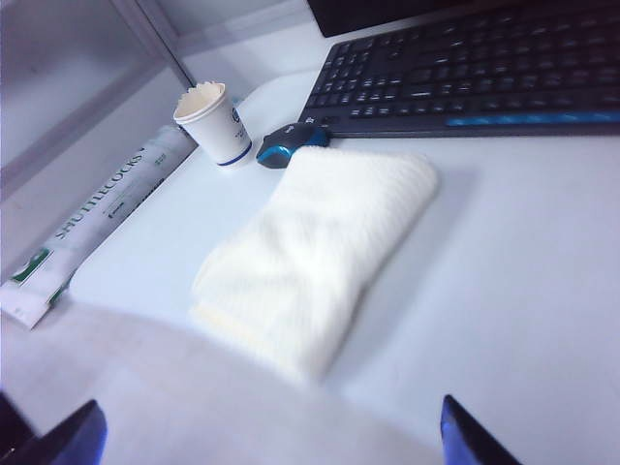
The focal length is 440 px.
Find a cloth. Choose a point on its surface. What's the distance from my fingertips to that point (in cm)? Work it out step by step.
Where the fingertips would meet: at (274, 402), depth ~ 9.6 cm
Cloth: at (278, 288), depth ~ 33.0 cm
Forward = object depth - fingertip depth = 33.0 - 9.6 = 23.4 cm
Right of the fingertips ~ -1.9 cm
Down from the fingertips ~ 0.6 cm
Straight-line distance = sqrt(forward**2 + right**2 + down**2) = sqrt(23.4**2 + (-1.9)**2 + 0.6**2) = 23.5 cm
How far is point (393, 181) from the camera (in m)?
0.34
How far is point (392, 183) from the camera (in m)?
0.34
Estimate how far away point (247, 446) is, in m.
0.35
